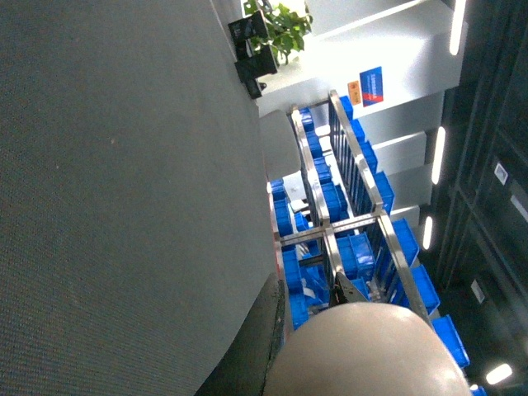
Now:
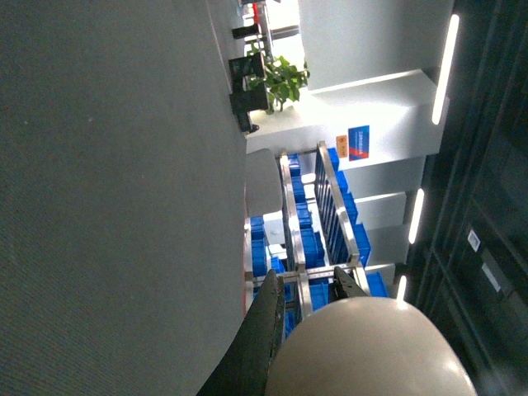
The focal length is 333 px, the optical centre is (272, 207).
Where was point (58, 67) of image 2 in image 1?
[74, 96]
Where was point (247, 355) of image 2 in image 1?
on the gripper
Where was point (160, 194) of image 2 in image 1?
[188, 193]
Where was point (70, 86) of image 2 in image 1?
[88, 113]
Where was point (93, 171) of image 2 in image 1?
[125, 193]
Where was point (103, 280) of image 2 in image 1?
[154, 295]
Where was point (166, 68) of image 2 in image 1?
[171, 57]
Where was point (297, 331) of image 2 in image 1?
on the gripper
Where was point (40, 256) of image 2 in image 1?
[98, 293]
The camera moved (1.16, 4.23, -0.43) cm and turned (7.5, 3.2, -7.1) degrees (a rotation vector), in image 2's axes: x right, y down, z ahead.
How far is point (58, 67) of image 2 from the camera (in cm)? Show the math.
Match in image 1: (74, 96)
Lens distortion: small
Corrected for the turn = (74, 96) rotated by (-7.5, -3.2, 7.1) degrees = (69, 115)
Disparity in y = 115 − 67 = 48 px
Pixels from centre = 115 − 207 = -92 px
Depth = (focal length × move down − pixels from centre × move ahead) / disparity = (333 × 4.23 − (-92) × (-0.43)) / 48 = (1408.59 − 39.56) / 48 = 1369.03 / 48 = 28.5 cm
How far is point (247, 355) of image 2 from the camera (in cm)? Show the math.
Match in image 1: it moves with the camera, so can't triangulate
Depth by eye ≈ 6.9 cm
